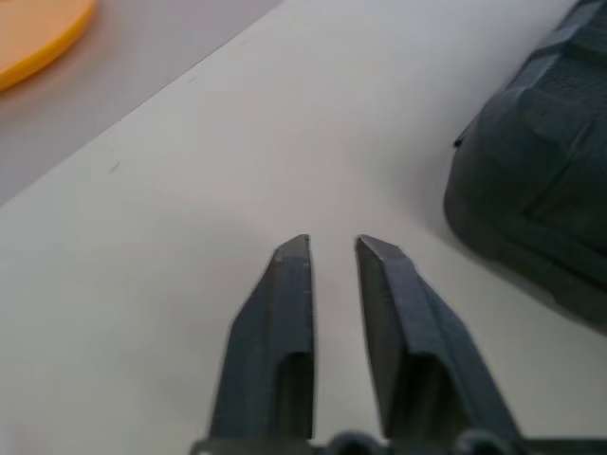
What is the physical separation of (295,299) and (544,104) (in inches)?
4.87

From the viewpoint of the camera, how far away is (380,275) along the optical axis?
75 mm

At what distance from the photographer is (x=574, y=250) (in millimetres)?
135

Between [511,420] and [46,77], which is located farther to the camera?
[46,77]

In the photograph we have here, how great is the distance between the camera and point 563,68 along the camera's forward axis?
0.464 feet

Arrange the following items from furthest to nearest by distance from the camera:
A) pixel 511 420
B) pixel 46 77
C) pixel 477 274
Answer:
pixel 46 77 → pixel 477 274 → pixel 511 420

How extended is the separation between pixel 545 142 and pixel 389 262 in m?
0.091

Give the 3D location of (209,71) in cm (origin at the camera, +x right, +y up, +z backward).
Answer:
(-5.9, 9.8, -23.4)

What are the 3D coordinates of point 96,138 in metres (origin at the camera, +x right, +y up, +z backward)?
(-0.122, 0.053, -0.220)

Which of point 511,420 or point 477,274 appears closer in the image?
point 511,420

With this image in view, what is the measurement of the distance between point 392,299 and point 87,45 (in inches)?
12.27

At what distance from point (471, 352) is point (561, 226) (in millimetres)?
99

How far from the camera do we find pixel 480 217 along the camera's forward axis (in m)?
0.148

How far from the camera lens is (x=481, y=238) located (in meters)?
0.153

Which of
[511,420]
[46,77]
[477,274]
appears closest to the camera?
[511,420]

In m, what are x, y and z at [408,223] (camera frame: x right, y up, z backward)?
(0.046, 0.002, -0.167)

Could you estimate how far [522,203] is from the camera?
139mm

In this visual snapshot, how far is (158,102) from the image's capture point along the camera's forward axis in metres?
0.226

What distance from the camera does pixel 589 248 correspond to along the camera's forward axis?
132 millimetres

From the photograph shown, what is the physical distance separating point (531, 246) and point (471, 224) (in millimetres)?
23

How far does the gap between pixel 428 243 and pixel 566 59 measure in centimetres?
8.8

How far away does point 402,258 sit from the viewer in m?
0.078
